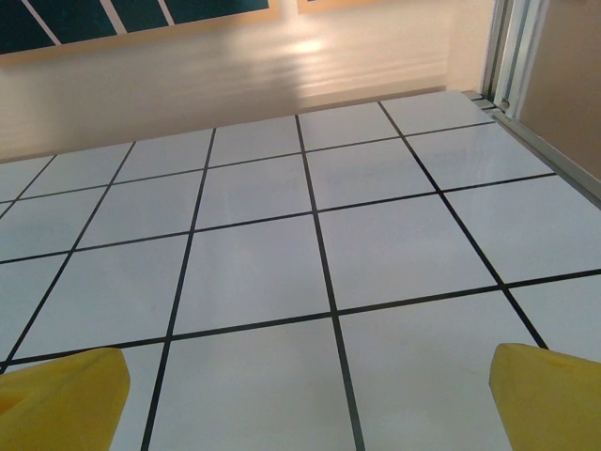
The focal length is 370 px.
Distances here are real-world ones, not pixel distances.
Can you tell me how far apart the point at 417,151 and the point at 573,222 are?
0.140m

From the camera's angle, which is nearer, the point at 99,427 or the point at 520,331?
the point at 99,427

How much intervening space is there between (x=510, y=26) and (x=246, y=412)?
474 mm

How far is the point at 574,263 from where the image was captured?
222mm

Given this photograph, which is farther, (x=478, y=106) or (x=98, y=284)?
(x=478, y=106)

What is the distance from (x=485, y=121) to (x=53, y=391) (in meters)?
0.409

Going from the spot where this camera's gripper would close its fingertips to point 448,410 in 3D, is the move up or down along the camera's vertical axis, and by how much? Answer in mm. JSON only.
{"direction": "down", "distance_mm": 48}

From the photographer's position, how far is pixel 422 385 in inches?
7.04

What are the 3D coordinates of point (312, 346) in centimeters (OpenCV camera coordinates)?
(0.7, 6.4, 20.4)

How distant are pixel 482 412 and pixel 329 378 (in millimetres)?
71

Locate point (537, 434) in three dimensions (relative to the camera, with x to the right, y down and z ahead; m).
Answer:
(0.049, 0.042, 0.076)

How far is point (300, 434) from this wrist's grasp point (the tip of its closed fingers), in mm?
96

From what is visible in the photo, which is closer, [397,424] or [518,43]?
[397,424]

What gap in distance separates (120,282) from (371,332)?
7.01 inches

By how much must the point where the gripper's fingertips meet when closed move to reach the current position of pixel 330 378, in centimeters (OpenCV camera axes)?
(1.3, 4.1, 9.5)

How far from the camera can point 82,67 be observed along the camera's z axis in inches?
16.49

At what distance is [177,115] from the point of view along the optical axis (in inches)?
18.19

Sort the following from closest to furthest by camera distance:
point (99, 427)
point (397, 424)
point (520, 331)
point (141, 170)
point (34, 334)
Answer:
point (99, 427) → point (397, 424) → point (520, 331) → point (34, 334) → point (141, 170)

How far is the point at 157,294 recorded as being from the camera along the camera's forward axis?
9.81 inches

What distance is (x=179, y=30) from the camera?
40.7 centimetres

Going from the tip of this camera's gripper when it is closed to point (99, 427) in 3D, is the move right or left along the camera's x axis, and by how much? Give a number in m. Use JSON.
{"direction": "left", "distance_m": 0.047}

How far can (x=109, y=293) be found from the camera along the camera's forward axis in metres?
0.256

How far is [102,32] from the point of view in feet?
1.316

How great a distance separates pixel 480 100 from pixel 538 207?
0.826ft

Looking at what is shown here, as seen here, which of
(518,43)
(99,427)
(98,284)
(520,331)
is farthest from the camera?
(518,43)

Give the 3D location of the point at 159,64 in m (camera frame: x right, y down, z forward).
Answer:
(-0.163, -0.190, 0.425)

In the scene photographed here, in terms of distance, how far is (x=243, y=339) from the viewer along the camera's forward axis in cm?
21.3
